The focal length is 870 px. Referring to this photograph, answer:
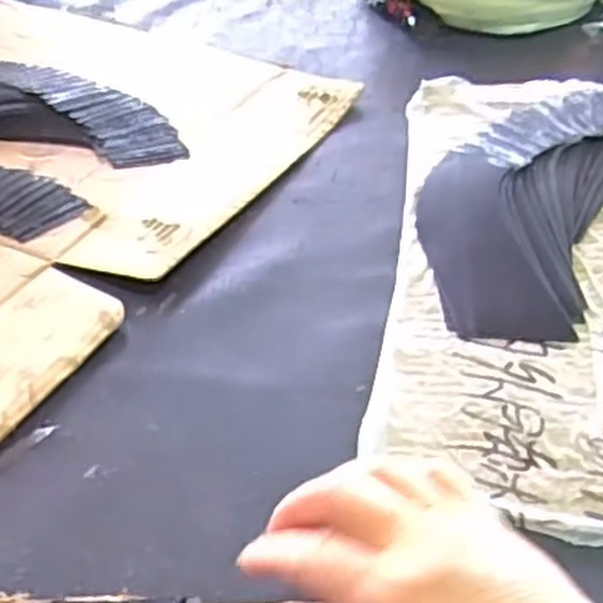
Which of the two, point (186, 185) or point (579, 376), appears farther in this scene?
point (186, 185)

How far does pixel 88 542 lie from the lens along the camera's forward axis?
1.208 ft

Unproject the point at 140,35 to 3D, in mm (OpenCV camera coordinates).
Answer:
(-135, -222, 733)

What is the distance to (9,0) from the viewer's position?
792mm

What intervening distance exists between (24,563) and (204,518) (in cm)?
7.7

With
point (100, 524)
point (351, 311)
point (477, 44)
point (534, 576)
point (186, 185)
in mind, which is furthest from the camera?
point (477, 44)

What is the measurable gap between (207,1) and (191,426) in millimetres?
489

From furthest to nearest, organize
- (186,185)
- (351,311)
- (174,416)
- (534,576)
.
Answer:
(186,185) > (351,311) > (174,416) > (534,576)

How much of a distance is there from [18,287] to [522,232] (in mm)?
285

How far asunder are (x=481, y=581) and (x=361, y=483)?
1.96 inches

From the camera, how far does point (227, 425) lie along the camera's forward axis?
1.336 feet

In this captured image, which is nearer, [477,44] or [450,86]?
[450,86]

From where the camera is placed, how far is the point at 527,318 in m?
0.448

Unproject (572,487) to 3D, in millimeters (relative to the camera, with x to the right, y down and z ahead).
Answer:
(117, 80, 378)

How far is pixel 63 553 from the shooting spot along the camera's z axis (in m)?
0.364

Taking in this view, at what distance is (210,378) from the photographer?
1.419ft

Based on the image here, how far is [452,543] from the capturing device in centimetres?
26.0

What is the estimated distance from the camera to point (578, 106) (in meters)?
0.572

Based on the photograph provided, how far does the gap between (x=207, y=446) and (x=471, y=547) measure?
0.167m

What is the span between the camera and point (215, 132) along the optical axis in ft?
1.984

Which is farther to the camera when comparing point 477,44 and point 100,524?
point 477,44

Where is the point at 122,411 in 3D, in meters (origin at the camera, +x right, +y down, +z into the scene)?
(-0.086, 0.053, 0.418)

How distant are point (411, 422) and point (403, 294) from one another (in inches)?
3.50
